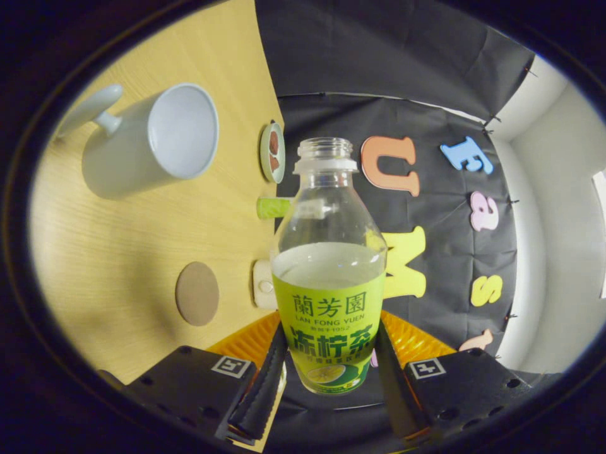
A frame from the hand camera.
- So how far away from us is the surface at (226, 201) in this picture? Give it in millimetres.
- In this image, the depth of the surface at (226, 201) is roughly 354 millimetres.
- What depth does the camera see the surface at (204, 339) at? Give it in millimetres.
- In camera coordinates, the surface at (204, 339) has a depth of 222 millimetres.
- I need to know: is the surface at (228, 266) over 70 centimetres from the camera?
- No.
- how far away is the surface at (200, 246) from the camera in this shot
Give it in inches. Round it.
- Measured from the camera, the surface at (200, 246) is 10 inches away.
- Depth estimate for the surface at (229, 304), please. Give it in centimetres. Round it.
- The z-distance from the camera to the surface at (229, 304) is 33 centimetres.
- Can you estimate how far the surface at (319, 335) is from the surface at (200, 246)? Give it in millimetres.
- The segment joining the surface at (200, 246) and the surface at (319, 335) has a length of 235 millimetres.
